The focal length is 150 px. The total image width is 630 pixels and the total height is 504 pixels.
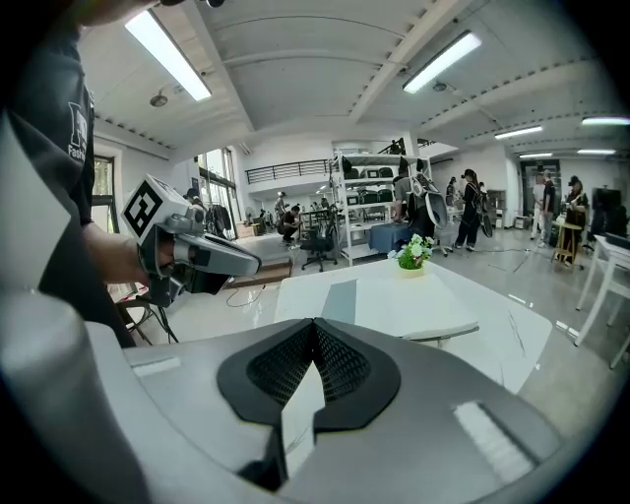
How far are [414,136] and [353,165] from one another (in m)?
1.920

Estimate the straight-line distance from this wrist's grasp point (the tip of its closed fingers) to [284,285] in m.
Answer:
0.549

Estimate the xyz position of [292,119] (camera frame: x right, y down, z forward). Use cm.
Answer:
(-41.9, -238.2, 227.2)

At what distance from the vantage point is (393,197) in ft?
8.301

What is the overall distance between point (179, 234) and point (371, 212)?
3.410 m

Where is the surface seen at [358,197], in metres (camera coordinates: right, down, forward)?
(0.755, -0.856, 2.455)

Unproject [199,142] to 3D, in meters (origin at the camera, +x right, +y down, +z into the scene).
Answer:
(-2.255, -2.036, 2.095)

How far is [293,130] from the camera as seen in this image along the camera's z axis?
233.2cm

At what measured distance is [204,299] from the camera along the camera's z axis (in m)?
2.007

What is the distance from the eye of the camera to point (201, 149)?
217.5 centimetres

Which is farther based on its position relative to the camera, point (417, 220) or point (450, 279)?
point (417, 220)

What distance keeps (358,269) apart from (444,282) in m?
0.365

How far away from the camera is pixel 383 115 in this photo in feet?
7.617

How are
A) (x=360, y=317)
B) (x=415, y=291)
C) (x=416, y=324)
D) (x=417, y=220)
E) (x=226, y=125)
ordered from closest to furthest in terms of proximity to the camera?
(x=416, y=324)
(x=360, y=317)
(x=415, y=291)
(x=417, y=220)
(x=226, y=125)

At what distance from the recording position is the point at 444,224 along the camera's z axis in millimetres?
1402

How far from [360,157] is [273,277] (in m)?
2.477

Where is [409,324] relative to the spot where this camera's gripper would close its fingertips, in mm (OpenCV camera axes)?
(170, 80, 107)

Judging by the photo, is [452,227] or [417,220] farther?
[452,227]

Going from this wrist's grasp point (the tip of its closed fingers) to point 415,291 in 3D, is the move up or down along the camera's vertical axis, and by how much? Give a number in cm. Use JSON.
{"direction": "down", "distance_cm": 5.2}

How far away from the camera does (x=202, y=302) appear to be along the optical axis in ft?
6.304

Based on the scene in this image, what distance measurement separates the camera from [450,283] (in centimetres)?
41.9

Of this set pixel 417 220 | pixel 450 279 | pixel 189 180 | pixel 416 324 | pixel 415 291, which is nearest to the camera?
pixel 416 324

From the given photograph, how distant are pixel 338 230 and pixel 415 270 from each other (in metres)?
2.437

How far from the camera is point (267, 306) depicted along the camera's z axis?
1.731 meters

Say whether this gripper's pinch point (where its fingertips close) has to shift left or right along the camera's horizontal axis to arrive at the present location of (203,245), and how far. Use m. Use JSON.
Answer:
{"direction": "left", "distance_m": 0.125}

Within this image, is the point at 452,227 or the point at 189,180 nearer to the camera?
the point at 452,227

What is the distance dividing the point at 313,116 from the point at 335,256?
2.777m
